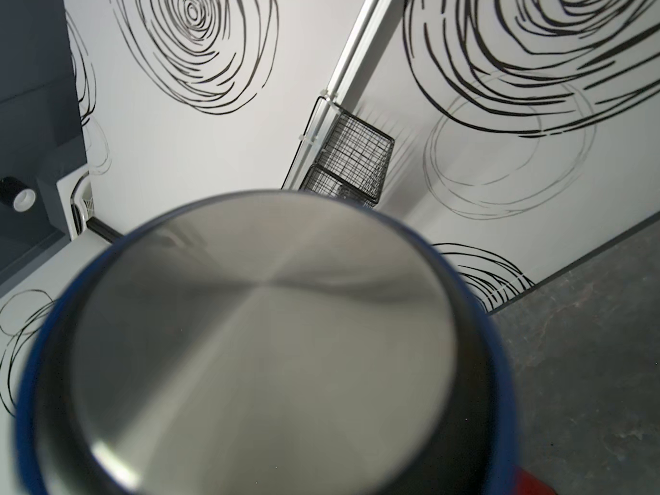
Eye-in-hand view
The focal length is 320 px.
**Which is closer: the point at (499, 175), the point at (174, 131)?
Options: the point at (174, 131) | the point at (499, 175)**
the point at (499, 175)

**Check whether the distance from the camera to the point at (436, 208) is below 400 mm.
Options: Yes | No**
No

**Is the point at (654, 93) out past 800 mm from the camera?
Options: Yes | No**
No

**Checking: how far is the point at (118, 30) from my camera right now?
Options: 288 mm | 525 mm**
525 mm

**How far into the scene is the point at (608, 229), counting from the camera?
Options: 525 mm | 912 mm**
525 mm

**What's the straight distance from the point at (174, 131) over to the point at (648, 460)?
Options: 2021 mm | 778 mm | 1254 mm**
778 mm

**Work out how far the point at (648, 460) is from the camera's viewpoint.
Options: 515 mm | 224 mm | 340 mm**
340 mm

